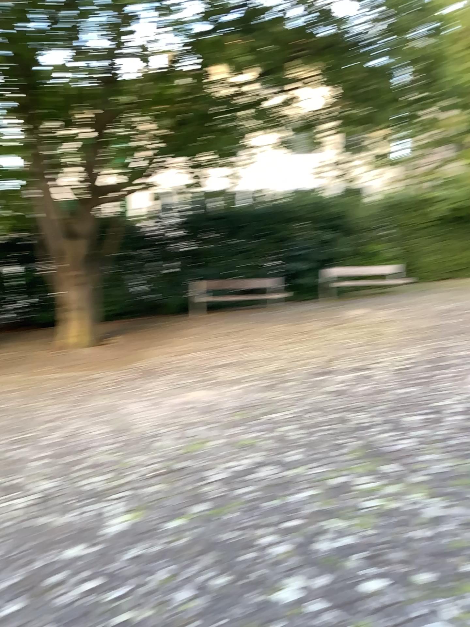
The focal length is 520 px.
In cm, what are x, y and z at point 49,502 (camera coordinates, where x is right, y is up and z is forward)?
(-106, -112, 296)

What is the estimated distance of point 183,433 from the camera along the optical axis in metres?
3.97

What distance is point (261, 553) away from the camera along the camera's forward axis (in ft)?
7.46

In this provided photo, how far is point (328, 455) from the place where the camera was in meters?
3.30

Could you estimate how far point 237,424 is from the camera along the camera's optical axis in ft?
13.4

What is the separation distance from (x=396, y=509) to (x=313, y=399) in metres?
2.03

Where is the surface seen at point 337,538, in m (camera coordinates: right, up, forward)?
(0.47, -1.04, 2.33)

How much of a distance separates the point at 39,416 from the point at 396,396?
10.4ft

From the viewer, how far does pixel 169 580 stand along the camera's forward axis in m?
2.14

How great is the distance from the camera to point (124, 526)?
2.62 meters

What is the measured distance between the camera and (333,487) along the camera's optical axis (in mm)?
2844

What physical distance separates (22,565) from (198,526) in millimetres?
816

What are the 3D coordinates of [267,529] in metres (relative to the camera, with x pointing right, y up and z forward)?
(0.16, -1.06, 2.48)

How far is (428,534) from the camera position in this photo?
2.31 meters

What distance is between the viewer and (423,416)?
12.6 feet

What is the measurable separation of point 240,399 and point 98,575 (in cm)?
267
